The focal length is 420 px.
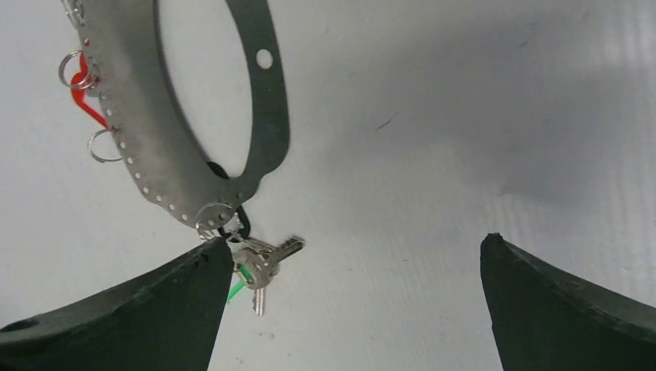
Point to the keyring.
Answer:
(94,149)

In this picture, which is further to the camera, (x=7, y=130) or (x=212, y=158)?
(x=7, y=130)

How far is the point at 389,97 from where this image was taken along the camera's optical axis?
0.581ft

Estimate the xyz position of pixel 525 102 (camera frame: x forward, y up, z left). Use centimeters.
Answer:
(15.3, 3.1, -7.4)

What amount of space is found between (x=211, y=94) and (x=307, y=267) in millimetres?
103

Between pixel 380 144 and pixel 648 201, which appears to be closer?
pixel 648 201

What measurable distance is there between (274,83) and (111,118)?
4.52 inches

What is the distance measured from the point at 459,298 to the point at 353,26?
5.14 inches

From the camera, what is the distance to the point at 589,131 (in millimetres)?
146

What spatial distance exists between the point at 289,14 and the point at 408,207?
0.10m

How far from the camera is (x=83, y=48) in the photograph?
0.25 meters

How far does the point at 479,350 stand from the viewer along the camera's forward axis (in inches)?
7.77

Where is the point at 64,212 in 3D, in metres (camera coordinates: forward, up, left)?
(0.321, -0.020, 0.192)

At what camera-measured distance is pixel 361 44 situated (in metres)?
0.17

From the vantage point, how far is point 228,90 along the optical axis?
21.4cm

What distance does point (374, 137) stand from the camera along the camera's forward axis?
186 mm

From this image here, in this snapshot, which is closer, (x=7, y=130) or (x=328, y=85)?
(x=328, y=85)

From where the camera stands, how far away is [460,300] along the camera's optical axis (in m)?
0.19
